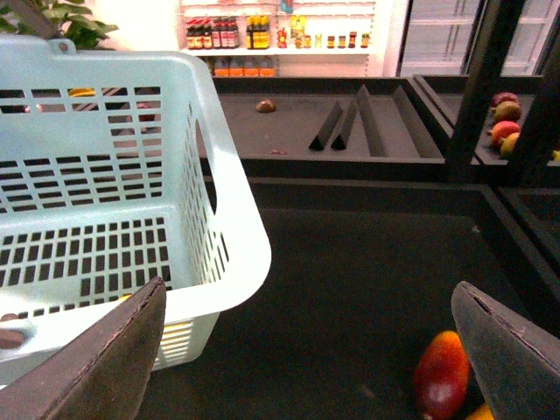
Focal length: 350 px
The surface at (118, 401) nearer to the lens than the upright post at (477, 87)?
Yes.
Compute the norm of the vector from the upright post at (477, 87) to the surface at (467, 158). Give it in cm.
~15.7 centimeters.
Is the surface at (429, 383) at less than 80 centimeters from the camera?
Yes.
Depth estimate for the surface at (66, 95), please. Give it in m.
~0.331 meters.
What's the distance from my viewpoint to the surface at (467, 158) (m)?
~0.756 meters.
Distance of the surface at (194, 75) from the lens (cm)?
~32.5 centimeters.
